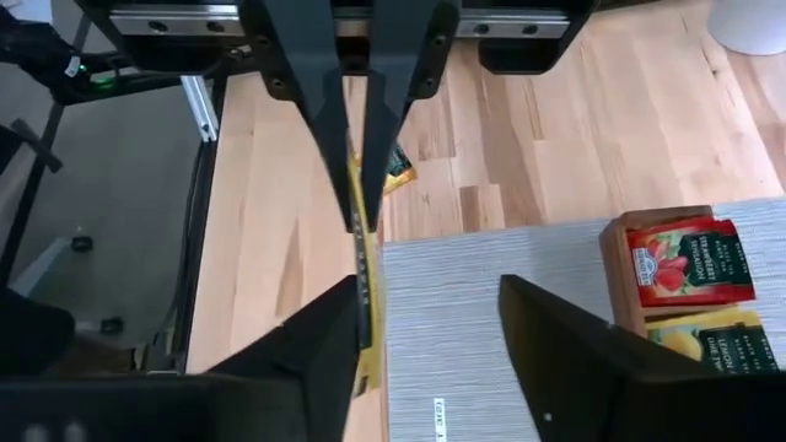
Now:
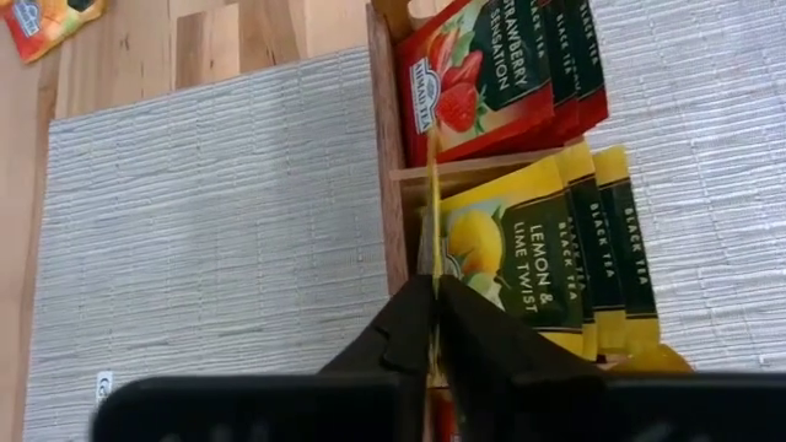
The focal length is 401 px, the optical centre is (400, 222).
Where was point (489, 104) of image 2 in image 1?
[691, 283]
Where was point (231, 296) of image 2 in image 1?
hidden
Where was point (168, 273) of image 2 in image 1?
[473, 343]
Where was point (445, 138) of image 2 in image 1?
[659, 291]
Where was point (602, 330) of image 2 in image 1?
hidden
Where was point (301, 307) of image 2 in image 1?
hidden
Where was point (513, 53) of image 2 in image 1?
[707, 264]
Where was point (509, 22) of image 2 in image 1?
[703, 249]
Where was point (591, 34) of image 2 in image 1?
[743, 259]
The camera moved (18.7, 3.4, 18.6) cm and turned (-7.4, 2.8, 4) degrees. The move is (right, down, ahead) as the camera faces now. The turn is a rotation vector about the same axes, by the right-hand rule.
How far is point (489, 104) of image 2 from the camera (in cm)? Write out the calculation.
Same point in image 1: (691, 283)
Lens distortion: small
With the camera's turn undone = (691, 283) rotated by (7.4, -2.8, -4) degrees = (662, 211)
Parallax in x = 662 - 489 = 173 px
Pixels from centre = 662 - 400 = 262 px
Depth = (focal length * move right - pixels from centre * move ahead) / parallax = (401 * 18.7 - 262 * 18.6) / 173 = (7498.7 - 4873.2) / 173 = 2625.5 / 173 = 15.2 cm
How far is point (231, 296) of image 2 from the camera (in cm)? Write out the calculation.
Same point in image 1: hidden, so can't triangulate
Depth by eye ≈ 21.0 cm
